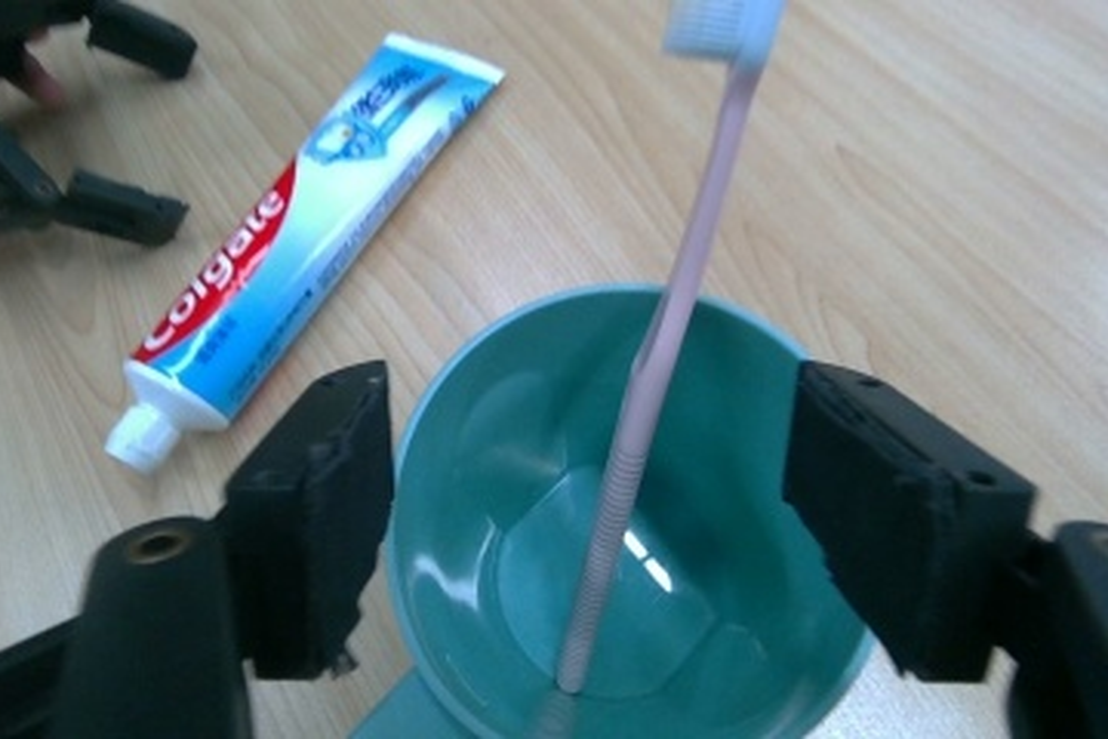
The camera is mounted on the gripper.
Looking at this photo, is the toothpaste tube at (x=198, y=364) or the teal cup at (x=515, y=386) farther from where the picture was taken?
toothpaste tube
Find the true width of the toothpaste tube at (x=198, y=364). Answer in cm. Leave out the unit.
3.8
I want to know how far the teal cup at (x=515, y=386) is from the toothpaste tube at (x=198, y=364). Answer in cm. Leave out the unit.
11.8
